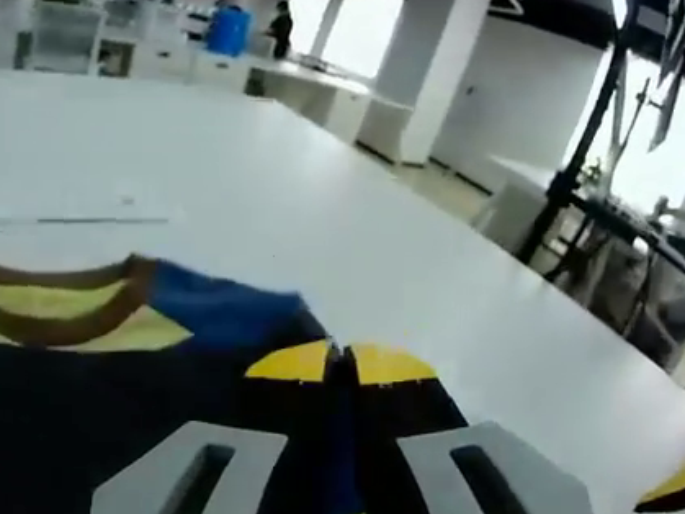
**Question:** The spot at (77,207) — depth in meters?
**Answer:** Roughly 0.23m.

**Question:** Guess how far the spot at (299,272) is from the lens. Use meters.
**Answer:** Roughly 0.28m.

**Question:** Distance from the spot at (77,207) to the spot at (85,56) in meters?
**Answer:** Roughly 1.84m.

